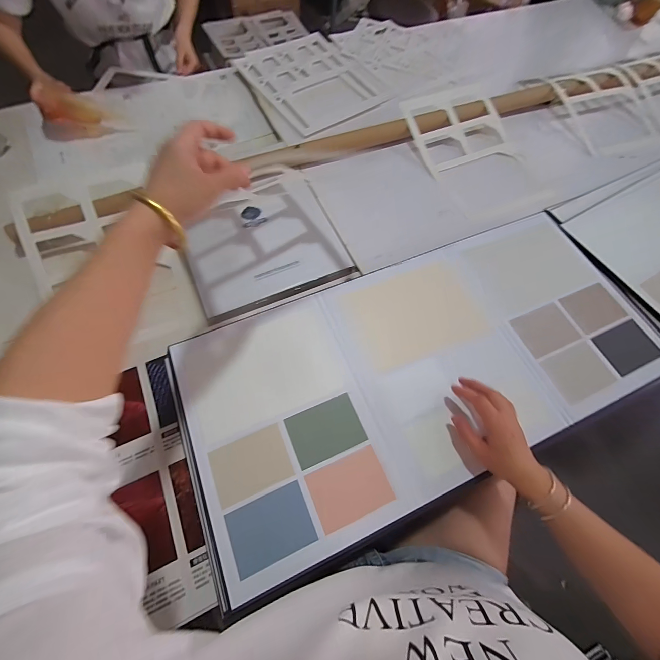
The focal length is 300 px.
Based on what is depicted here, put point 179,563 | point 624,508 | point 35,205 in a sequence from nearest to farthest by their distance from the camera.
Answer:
1. point 179,563
2. point 35,205
3. point 624,508

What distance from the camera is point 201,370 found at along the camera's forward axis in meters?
0.494

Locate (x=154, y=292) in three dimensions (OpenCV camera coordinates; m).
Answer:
(-0.348, -0.075, 0.597)

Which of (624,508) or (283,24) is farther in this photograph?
(283,24)

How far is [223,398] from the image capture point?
1.577ft

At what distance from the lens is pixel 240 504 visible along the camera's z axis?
0.425 meters

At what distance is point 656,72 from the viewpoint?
0.917 meters

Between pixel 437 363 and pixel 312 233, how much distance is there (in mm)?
376

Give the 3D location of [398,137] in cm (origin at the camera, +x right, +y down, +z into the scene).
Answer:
(17.2, -48.2, 75.3)

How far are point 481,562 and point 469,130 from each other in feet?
3.065

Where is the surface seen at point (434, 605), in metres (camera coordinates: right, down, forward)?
(0.089, 0.235, 0.257)

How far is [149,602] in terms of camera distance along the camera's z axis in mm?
400

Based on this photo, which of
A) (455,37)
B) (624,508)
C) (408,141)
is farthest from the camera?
(624,508)

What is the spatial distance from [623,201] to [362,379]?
813 mm

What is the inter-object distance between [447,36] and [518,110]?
36.2 centimetres

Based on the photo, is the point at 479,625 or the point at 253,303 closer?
the point at 479,625

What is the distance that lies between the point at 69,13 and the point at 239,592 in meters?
1.310

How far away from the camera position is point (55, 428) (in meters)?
0.194

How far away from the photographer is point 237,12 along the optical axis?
1775mm

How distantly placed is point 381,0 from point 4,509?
6.882 ft

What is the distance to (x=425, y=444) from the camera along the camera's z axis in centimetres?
46.6

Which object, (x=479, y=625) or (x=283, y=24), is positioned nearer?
(x=479, y=625)

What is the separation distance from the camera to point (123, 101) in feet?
2.563
